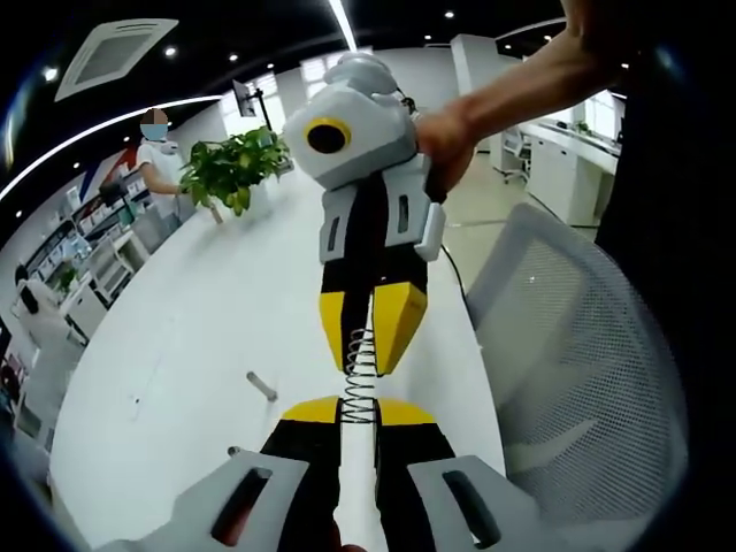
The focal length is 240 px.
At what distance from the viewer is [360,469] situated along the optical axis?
0.194 metres

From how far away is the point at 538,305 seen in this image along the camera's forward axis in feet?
0.755

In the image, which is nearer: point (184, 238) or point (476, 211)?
point (184, 238)

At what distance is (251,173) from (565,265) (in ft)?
2.457

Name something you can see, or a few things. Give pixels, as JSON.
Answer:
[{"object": "spring", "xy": [361, 369]}]

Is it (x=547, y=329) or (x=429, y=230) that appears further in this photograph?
(x=547, y=329)

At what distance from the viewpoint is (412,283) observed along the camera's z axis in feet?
0.386

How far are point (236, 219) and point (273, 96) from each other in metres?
5.665

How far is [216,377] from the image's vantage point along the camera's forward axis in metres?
0.304

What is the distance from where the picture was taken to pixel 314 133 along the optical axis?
11.7 centimetres

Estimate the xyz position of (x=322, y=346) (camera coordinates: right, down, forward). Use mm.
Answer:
(-55, 81, 322)

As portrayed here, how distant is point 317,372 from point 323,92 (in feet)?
0.954

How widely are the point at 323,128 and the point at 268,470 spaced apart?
6.02 inches

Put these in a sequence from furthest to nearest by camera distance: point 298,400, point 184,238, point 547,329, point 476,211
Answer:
1. point 476,211
2. point 184,238
3. point 298,400
4. point 547,329

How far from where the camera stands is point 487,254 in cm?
159.6

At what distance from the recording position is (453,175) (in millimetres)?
185

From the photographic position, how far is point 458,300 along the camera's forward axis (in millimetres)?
338

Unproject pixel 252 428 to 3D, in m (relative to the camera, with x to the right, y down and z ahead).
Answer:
(-0.136, 0.174, 0.241)
